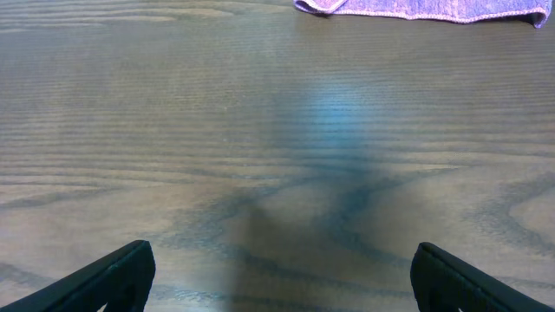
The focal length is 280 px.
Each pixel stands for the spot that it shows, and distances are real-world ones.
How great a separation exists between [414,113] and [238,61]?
0.162 meters

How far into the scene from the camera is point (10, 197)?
21.8cm

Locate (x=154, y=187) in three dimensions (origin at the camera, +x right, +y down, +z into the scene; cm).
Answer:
(-9.5, 2.4, 21.4)

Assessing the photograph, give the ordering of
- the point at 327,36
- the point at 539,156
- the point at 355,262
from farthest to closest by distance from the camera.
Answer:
the point at 327,36
the point at 539,156
the point at 355,262

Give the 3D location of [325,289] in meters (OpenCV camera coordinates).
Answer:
(0.029, 0.085, 0.178)

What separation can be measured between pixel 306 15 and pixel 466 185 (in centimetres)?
21.2

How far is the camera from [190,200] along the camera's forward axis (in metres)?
0.208

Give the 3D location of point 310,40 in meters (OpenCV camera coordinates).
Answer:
(0.029, -0.111, 0.268)

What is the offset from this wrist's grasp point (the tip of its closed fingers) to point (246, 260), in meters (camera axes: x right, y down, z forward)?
(-0.021, 0.036, 0.093)

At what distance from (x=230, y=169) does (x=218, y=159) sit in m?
0.013

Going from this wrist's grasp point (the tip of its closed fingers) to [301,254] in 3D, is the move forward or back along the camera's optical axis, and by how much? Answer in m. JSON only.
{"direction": "forward", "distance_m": 0.093}

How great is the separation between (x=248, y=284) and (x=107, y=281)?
4.85 inches

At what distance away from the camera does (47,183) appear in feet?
0.724

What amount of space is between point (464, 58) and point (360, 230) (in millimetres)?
185

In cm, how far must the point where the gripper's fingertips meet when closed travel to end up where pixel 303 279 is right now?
9.9

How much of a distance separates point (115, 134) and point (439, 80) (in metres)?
0.279

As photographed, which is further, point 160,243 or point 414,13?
point 414,13

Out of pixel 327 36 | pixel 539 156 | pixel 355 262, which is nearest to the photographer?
pixel 355 262

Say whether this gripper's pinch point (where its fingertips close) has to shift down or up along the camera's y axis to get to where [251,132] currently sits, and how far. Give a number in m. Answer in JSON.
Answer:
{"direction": "up", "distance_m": 0.053}

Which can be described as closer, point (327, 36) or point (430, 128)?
point (430, 128)

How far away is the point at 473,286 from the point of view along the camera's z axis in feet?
0.217

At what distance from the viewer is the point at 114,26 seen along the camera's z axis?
0.958 feet

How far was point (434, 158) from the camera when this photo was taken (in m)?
0.211

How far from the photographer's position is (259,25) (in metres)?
0.280

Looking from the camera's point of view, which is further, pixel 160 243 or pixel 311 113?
pixel 311 113

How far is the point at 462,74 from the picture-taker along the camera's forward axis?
24.1 cm

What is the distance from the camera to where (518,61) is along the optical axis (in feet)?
0.800
